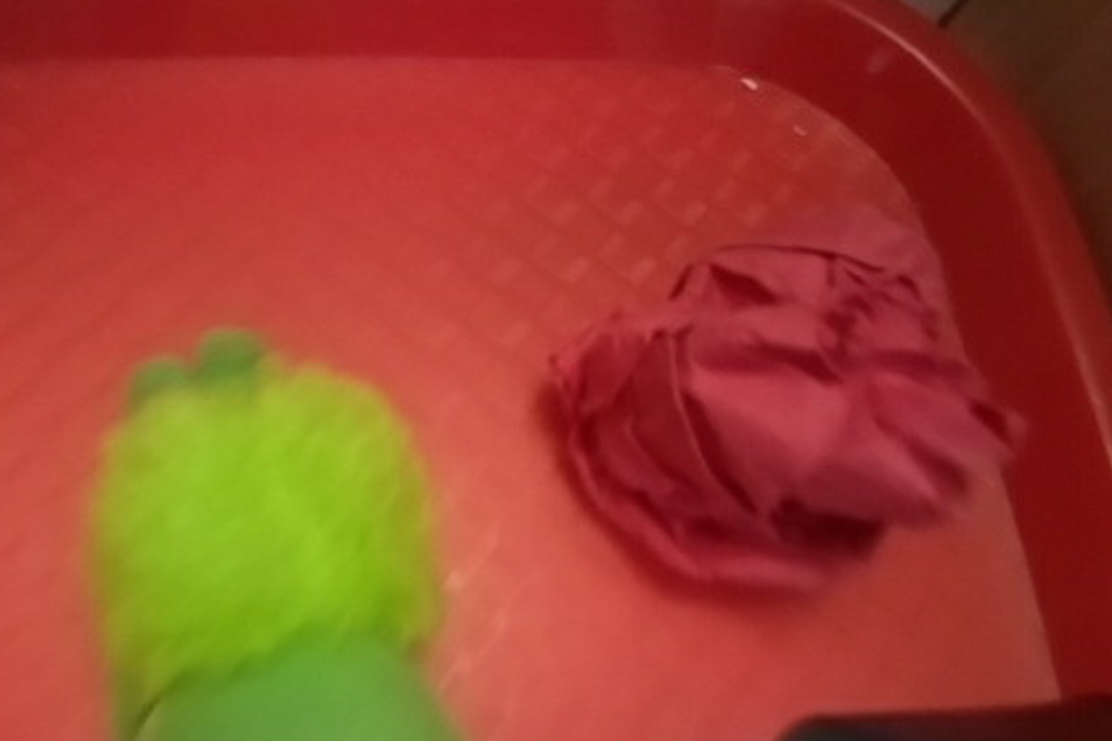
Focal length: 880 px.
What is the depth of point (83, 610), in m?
0.116
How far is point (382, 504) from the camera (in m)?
0.096
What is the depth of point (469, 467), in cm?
13.0
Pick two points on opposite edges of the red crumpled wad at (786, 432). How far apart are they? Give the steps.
True size ≈ 4.5 cm
Opposite edges: (694, 266), (858, 560)
Apparent size = √((858 − 694)² + (560 − 266)²) = 337 px
